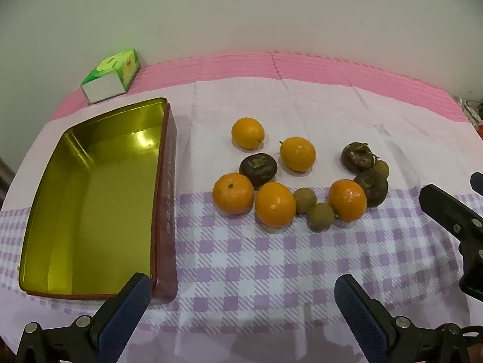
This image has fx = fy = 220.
<question>Ignore everything else; how wide is the orange at pixel (275,204)? I need it in cm.</question>
<answer>approximately 3.7 cm</answer>
<question>What distance is the small greenish-brown fruit at pixel (305,197) from the camera at? I need it in cm.</question>
<answer>approximately 19.5 cm</answer>
<question>Measure the dark round fruit at pixel (373,183) to the orange at pixel (275,204), straight line. I need it in cm.</question>
<answer>approximately 11.3 cm</answer>
